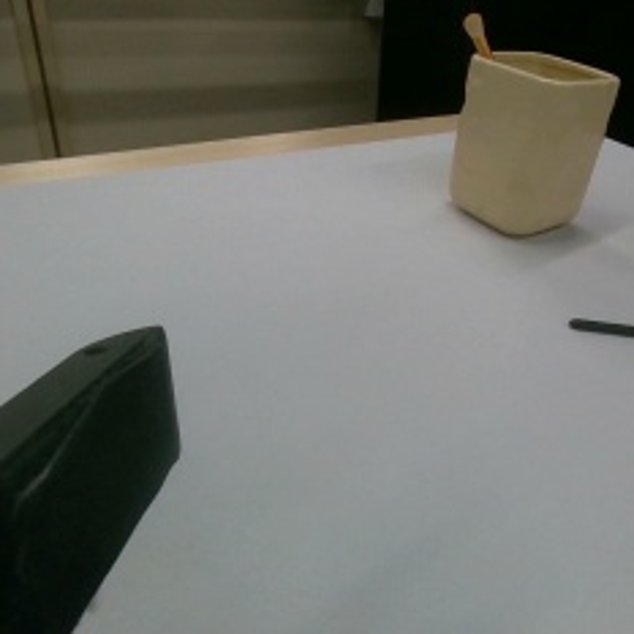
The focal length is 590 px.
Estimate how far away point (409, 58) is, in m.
1.38
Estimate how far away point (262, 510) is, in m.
0.21
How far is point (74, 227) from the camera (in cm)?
35.4
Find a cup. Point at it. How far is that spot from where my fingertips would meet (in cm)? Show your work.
Where the fingertips would meet: pixel (447, 346), depth ≈ 11.4 cm
Cup: pixel (540, 96), depth ≈ 36.5 cm
Ahead = object depth - fingertip depth = 36.5 - 11.4 = 25.1 cm
Right of the fingertips ≈ 7.9 cm
Down from the fingertips ≈ -13.8 cm
Straight-line distance = √(ahead² + right² + down²) = √(25.1² + 7.9² + (-13.8)²) = 29.7 cm
